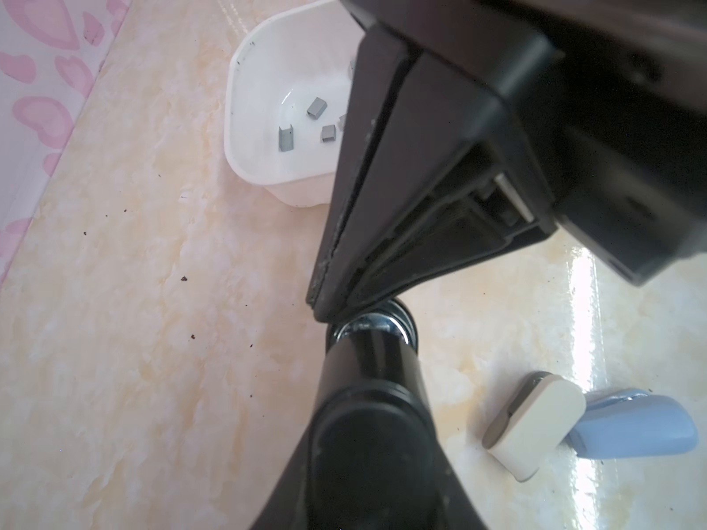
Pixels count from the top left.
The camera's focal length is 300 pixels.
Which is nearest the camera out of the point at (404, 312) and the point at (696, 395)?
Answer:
The point at (404, 312)
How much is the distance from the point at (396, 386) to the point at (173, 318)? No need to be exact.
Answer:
~29 cm
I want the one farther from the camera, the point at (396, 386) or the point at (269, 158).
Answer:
The point at (269, 158)
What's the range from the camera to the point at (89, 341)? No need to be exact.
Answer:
~31 cm
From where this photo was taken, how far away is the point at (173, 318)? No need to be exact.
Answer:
~29 cm
